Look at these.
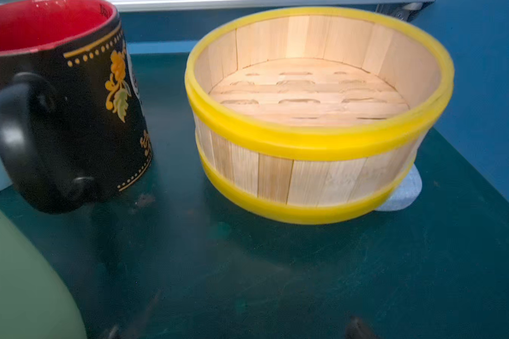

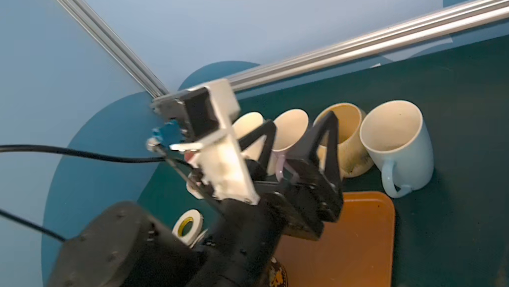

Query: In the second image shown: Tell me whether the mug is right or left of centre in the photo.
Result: right
